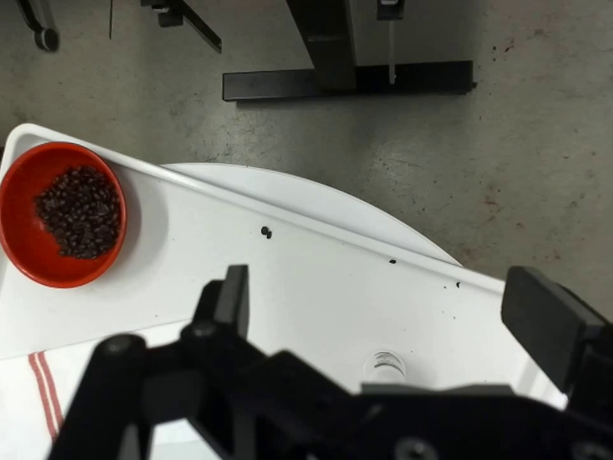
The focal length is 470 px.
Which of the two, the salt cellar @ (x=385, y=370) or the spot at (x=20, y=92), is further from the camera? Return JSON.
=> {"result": "spot at (x=20, y=92)"}
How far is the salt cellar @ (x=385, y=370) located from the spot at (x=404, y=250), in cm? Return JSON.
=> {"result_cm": 12.3}
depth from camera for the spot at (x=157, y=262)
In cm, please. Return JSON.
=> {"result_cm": 55.4}
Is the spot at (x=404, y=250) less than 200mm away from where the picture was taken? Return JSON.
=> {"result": false}
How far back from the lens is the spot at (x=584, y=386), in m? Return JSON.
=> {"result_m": 0.093}
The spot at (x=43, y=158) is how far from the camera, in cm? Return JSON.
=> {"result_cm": 53.2}
